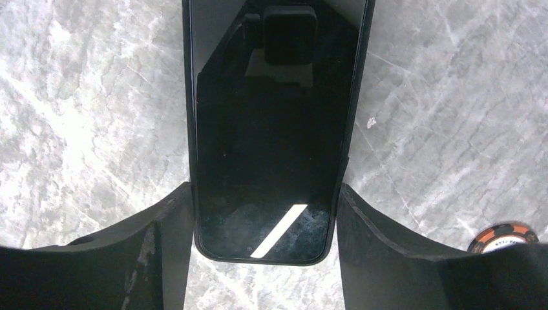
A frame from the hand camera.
As the wrist camera sees it, which direction, left or right, brings the gripper toward contact with the small chip at column 503, row 237?
Answer: right
From the camera's view, does the small chip at column 503, row 237 add to the count of things on the gripper's left side?
Answer: no
